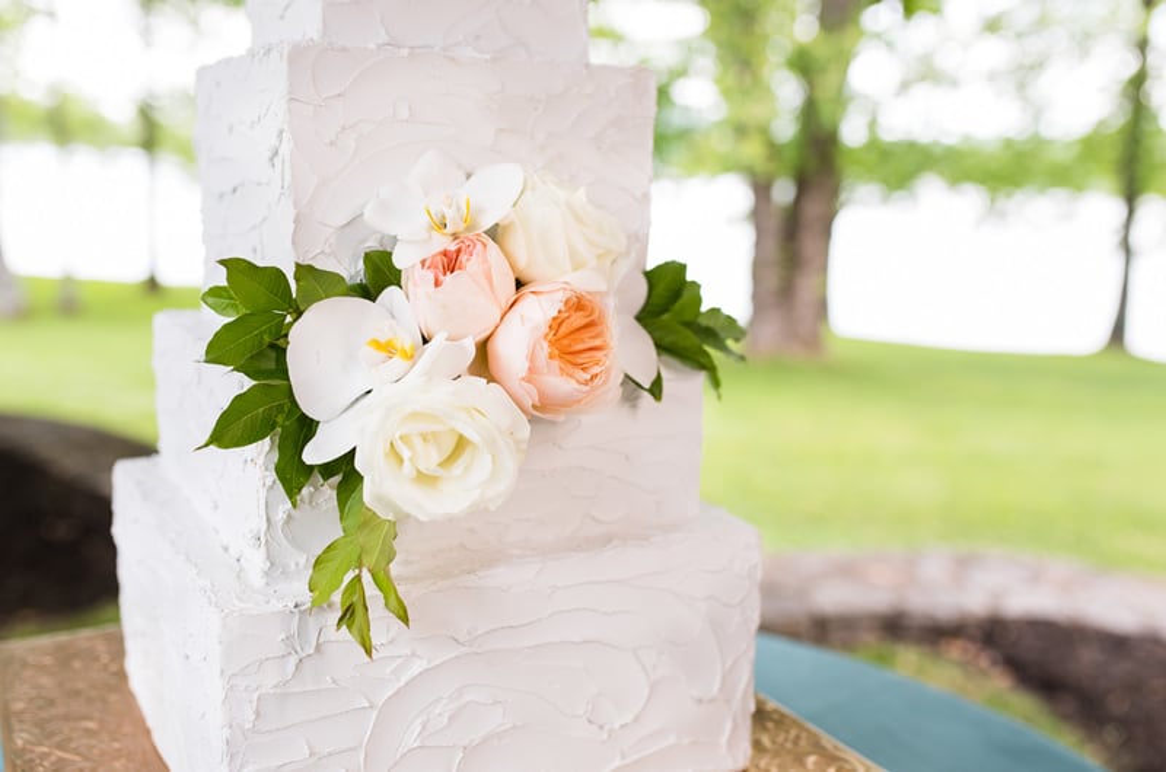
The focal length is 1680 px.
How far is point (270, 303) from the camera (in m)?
0.802
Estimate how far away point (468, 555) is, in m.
0.884
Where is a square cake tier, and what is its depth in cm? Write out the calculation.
Location: (535, 517)
Endpoints: (163, 461), (697, 491)
Size in pixels = √((697 - 163)² + (491 - 461)²) = 535 px
Physical size ≈ 29.1 cm
Depth = focal length · physical size / size in pixels = 1680 · 29.1 / 535 = 91.4 cm
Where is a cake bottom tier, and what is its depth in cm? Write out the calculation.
Location: (455, 660)
Endpoints: (127, 643), (752, 669)
Size in pixels = √((752 - 127)² + (669 - 643)²) = 626 px
Physical size ≈ 33.5 cm
Depth = focal length · physical size / size in pixels = 1680 · 33.5 / 626 = 89.9 cm
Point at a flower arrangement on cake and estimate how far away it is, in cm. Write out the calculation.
Location: (443, 353)
Endpoints: (207, 444), (679, 265)
Size in pixels = √((679 - 207)² + (444 - 265)²) = 505 px
Physical size ≈ 24.0 cm
Depth = focal length · physical size / size in pixels = 1680 · 24.0 / 505 = 79.8 cm
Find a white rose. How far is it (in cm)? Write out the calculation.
Location: (440, 447)
Endpoints: (356, 463), (529, 430)
Size in pixels = √((529 - 356)² + (463 - 430)²) = 176 px
Physical size ≈ 7.9 cm
Depth = focal length · physical size / size in pixels = 1680 · 7.9 / 176 = 75.4 cm
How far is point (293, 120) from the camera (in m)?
0.812
